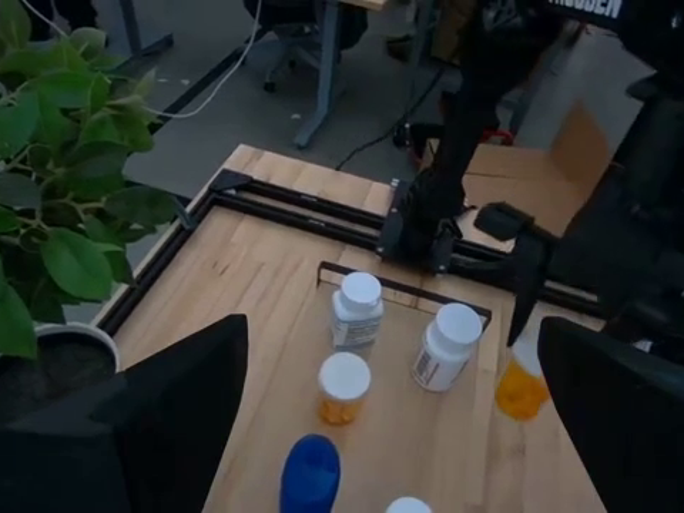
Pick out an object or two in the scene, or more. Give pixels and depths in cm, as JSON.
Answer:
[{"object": "blue bottle", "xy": [311, 475], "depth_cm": 31.9}, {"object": "orange bottle", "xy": [341, 388], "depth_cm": 39.4}]

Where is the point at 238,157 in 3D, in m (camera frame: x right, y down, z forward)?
(-0.208, -0.200, 0.941)

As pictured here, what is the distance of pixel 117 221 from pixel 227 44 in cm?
343.9

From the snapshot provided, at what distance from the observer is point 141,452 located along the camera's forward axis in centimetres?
6.3

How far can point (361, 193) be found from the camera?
2.974ft

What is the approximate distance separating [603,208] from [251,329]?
1.654ft

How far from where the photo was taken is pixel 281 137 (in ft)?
8.628

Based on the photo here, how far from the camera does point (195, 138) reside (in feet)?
8.280

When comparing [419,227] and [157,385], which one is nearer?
[157,385]

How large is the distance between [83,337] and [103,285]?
0.301 metres

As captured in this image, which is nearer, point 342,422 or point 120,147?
point 120,147

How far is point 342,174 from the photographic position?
0.940 meters

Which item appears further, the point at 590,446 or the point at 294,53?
the point at 294,53

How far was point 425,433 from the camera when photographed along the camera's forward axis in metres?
0.441

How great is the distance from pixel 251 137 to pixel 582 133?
1.685 m

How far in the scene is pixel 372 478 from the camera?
408 mm

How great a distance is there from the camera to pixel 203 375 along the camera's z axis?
0.265ft

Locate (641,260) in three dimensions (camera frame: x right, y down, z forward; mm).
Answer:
(181, 2, 269)
